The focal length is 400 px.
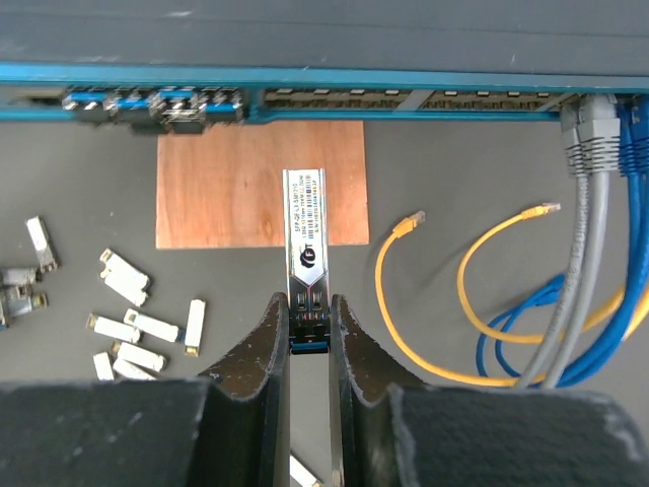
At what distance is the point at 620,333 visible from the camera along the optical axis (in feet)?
0.634

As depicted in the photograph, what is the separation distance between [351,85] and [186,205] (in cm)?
31.1

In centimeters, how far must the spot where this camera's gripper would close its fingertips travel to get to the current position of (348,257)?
28.4

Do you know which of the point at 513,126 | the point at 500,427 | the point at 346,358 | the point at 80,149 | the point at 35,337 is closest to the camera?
the point at 500,427

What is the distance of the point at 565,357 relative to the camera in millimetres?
202

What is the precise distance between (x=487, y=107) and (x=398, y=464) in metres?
0.178

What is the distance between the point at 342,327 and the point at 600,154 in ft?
0.465

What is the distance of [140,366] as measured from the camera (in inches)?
15.43

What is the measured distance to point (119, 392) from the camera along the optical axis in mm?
34

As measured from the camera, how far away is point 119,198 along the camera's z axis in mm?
411

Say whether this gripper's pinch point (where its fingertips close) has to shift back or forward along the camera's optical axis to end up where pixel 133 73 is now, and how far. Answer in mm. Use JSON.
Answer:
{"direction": "back", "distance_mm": 21}

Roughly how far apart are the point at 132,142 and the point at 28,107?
290mm

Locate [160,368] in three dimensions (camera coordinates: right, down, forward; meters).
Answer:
(-0.162, 0.121, 0.391)

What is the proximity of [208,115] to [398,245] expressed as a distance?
0.326m

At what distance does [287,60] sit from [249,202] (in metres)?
0.291

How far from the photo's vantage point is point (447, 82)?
144 mm

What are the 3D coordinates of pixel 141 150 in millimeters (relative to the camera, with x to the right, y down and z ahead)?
(-194, -102, 420)

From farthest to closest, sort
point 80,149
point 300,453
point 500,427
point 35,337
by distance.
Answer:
point 80,149 → point 35,337 → point 300,453 → point 500,427

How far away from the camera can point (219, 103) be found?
5.54 inches

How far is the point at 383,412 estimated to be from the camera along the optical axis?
33 mm

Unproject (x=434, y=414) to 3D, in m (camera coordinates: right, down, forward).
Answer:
(0.009, 0.014, 0.033)

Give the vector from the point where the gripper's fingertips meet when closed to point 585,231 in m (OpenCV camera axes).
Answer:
(0.123, -0.027, 0.031)

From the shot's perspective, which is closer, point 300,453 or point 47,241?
point 300,453

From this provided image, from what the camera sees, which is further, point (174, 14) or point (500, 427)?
point (174, 14)

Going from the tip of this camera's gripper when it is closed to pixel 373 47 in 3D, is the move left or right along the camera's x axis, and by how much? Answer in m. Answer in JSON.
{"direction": "right", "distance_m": 0.021}

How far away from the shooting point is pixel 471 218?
45.3cm
